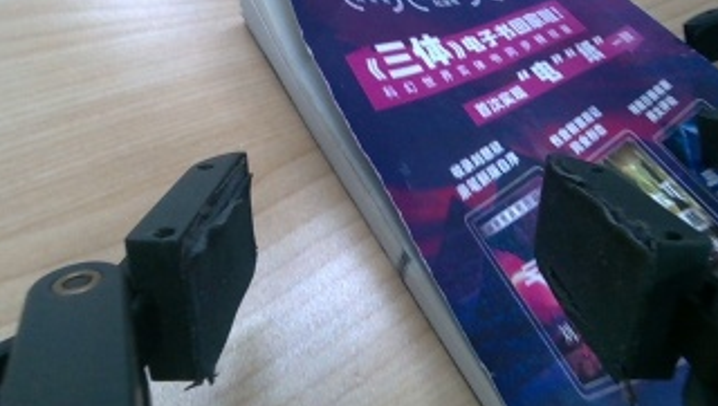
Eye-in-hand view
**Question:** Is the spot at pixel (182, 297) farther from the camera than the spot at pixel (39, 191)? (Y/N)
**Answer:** N.

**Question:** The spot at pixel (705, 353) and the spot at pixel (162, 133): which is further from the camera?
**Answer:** The spot at pixel (162, 133).

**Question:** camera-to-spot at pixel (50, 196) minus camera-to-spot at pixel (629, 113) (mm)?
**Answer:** -44 mm.

